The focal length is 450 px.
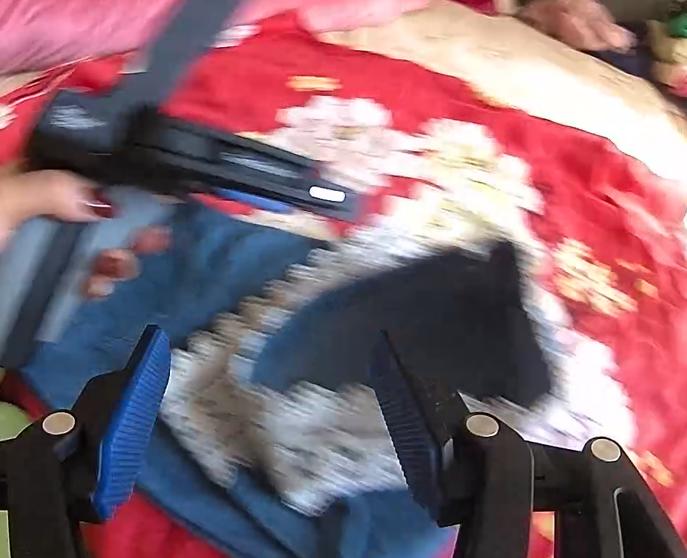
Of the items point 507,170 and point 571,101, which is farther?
point 571,101

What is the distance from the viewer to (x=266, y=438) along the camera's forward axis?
215 millimetres

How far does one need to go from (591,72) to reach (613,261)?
1.047m

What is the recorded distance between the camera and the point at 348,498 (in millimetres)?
212

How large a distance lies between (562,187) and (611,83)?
961 millimetres

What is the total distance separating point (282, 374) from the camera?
0.237 metres

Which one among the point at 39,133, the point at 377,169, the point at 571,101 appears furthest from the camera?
the point at 571,101

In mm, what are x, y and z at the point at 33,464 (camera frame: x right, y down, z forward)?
(-52, 35, 59)

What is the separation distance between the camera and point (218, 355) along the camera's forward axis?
0.817 ft

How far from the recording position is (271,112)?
46.0 centimetres

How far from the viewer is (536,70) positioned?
946mm

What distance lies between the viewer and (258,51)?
24.30 inches

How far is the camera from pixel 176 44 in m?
0.153

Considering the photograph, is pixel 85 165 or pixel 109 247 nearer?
pixel 85 165

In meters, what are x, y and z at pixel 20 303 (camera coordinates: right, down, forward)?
(-0.134, 0.014, 0.152)

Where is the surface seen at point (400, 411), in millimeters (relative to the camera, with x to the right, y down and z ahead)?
(14, 31, 102)

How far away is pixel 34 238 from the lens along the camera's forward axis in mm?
147

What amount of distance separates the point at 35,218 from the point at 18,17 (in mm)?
520

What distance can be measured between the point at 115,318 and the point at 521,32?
1.557m

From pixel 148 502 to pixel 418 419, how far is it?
180 mm

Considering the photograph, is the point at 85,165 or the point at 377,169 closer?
the point at 85,165

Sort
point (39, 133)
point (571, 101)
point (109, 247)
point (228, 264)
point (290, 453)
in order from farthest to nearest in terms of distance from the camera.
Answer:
point (571, 101), point (228, 264), point (290, 453), point (109, 247), point (39, 133)

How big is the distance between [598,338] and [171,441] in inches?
13.07
